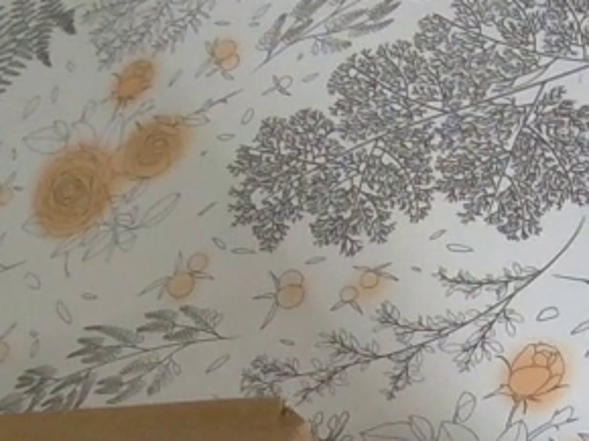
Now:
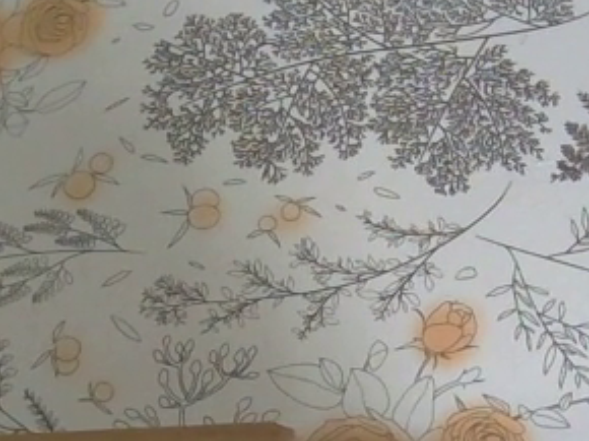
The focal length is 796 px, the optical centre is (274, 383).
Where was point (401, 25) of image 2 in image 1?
[457, 88]
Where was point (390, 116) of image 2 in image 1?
[456, 175]
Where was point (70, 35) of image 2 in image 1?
[165, 157]
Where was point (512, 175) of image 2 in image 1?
[585, 210]
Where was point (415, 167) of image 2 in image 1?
[485, 219]
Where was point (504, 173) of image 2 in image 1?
[576, 209]
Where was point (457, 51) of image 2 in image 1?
[516, 102]
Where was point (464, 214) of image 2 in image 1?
[539, 256]
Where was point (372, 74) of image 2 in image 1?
[434, 139]
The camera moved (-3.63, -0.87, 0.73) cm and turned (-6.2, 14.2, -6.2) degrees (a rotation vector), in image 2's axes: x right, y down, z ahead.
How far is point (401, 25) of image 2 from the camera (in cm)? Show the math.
Match in image 1: (457, 88)
Lens distortion: small
Corrected for the turn = (457, 88) rotated by (6.2, -14.2, 6.2) degrees = (296, 8)
Shift in x = 296 − 401 = -105 px
Pixels from centre = 296 − 274 = 22 px
Depth = (focal length × move right − pixels from centre × move ahead) ÷ shift = (796 × (-3.63) − 22 × 0.73) ÷ (-105) = (-2889.48 − 16.06) ÷ (-105) = -2905.54 ÷ (-105) = 27.7 cm
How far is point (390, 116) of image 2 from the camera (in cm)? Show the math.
Match in image 1: (456, 175)
Lens distortion: small
Corrected for the turn = (456, 175) rotated by (6.2, -14.2, 6.2) degrees = (285, 98)
Shift in x = 285 − 390 = -105 px
Pixels from centre = 285 − 274 = 11 px
Depth = (focal length × move right − pixels from centre × move ahead) ÷ shift = (796 × (-3.63) − 11 × 0.73) ÷ (-105) = (-2889.48 − 8.03) ÷ (-105) = -2897.51 ÷ (-105) = 27.6 cm
